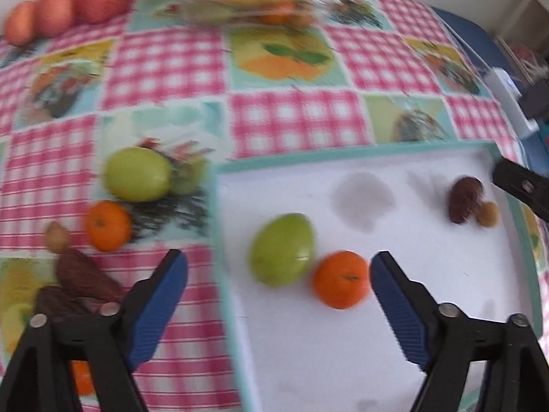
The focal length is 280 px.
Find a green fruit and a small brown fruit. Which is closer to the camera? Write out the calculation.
Green fruit: at (283, 249), depth ≈ 15.6 cm
Small brown fruit: at (487, 216), depth ≈ 20.5 cm
Comparison: 15.6 < 20.5
Closer: green fruit
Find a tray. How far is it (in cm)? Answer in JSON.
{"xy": [322, 374], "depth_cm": 15.4}
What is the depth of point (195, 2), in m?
0.220
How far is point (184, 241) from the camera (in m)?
0.184
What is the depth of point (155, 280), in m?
0.083
